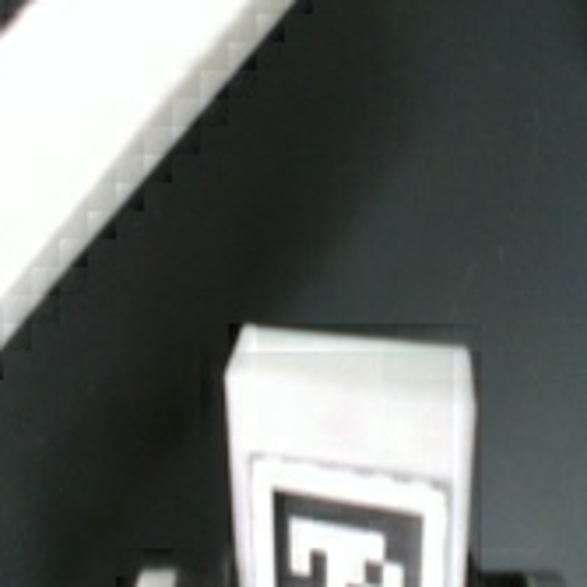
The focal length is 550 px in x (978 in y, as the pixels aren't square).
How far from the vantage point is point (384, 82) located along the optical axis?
0.139 meters

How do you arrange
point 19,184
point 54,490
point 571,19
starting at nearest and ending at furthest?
point 19,184 → point 54,490 → point 571,19

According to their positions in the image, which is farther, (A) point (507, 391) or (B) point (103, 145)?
(A) point (507, 391)

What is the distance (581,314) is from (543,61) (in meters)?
0.040

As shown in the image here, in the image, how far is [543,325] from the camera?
0.479 feet

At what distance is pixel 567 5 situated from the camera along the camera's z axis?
14.7cm

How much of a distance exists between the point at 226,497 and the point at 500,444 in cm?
7.2

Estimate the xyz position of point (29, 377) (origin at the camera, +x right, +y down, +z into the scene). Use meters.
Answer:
(-0.058, 0.011, 0.126)

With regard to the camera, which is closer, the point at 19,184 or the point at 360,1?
the point at 19,184

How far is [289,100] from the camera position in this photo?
13.5 cm

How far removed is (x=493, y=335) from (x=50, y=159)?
0.349ft

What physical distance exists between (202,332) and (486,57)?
0.083 m

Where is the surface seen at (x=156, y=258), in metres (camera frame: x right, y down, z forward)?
(-0.032, -0.005, 0.130)

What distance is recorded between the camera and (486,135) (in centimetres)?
14.3

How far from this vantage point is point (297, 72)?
0.445 ft

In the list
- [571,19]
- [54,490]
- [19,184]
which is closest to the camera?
[19,184]

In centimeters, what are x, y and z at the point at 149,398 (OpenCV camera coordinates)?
(-3.3, 1.4, 13.0)

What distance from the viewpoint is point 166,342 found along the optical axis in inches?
5.15

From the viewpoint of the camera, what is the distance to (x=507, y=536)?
0.474 feet

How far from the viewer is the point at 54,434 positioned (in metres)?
0.127

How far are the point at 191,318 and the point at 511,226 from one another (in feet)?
0.274

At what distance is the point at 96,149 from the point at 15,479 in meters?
0.053
